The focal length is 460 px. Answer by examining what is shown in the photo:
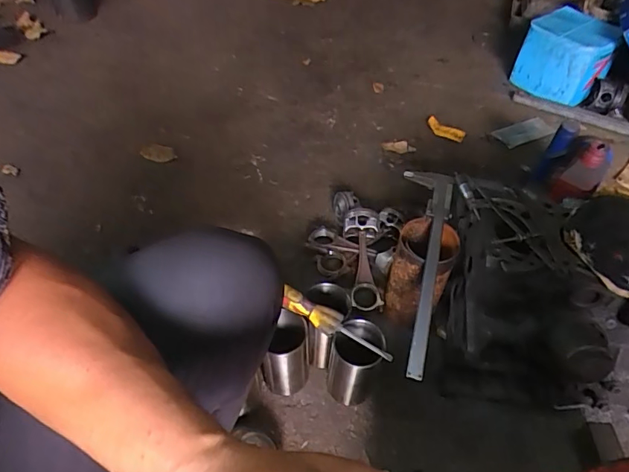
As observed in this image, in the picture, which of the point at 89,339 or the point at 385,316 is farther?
the point at 385,316

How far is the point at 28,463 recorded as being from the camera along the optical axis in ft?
1.191

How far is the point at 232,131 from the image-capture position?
1298mm

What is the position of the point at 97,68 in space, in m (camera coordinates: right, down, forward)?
(-0.677, -0.523, 1.481)

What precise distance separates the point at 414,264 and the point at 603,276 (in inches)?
10.06

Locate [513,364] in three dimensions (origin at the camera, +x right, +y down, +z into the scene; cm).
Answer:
(31.4, 20.2, 71.6)

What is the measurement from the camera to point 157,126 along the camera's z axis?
4.170ft

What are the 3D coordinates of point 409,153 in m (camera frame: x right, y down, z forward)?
(0.248, -0.213, 1.190)

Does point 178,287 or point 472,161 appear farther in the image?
point 472,161

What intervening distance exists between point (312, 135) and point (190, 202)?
415 millimetres

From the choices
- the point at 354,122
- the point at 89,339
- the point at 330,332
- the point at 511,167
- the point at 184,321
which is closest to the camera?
the point at 89,339

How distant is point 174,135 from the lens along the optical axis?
122.1 cm

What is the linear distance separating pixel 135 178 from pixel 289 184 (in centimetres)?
35.9

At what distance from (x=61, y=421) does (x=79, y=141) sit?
1.059 metres

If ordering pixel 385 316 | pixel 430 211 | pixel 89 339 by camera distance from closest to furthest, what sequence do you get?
pixel 89 339, pixel 430 211, pixel 385 316

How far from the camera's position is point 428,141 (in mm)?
1229

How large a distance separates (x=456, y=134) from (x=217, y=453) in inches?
44.52

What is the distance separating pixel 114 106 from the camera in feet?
4.467

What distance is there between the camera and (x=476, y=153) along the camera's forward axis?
1.171 meters

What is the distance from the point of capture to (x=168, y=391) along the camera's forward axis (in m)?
0.285

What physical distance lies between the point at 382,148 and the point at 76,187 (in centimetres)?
75.6

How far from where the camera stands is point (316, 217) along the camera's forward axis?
1037mm

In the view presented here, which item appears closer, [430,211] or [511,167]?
[430,211]
